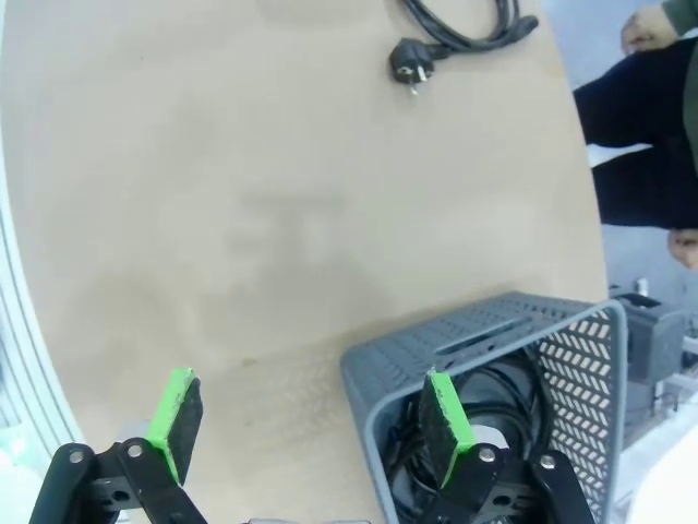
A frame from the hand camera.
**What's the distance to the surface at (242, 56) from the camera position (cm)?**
29.9 cm or so.

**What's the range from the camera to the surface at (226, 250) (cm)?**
About 31.5 cm from the camera.

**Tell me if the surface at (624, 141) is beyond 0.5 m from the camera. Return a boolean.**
true

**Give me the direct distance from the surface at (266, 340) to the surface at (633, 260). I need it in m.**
Just about 1.759 m.

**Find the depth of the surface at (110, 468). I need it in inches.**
It's about 3.1 in away.

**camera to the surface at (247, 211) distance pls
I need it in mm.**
The depth is 315 mm.

